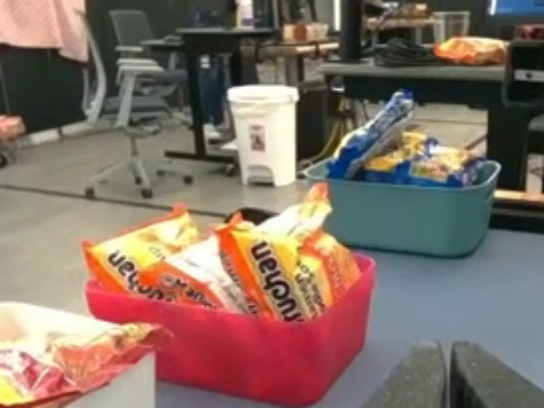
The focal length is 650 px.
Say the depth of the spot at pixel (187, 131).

Roughly 205.4 in from the viewpoint.

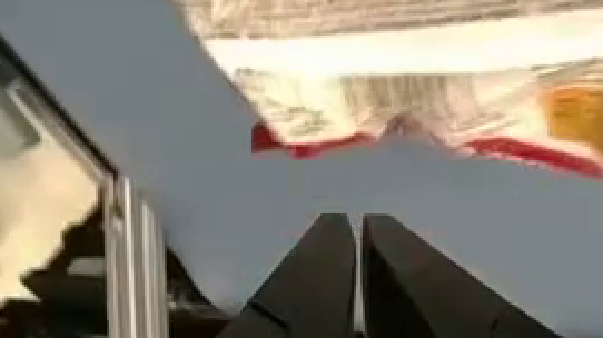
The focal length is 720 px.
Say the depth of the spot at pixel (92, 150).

Roughly 12.3 in from the viewpoint.

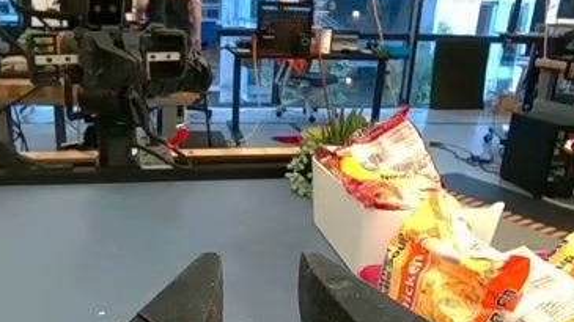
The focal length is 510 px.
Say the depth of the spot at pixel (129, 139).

Roughly 28.7 in from the viewpoint.

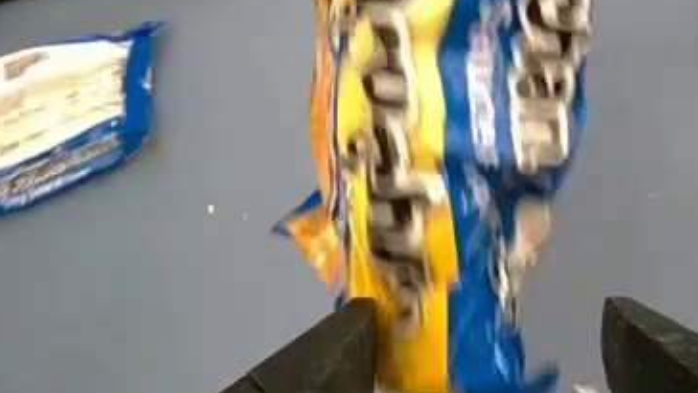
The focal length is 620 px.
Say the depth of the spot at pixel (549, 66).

Roughly 4.2 in from the viewpoint.

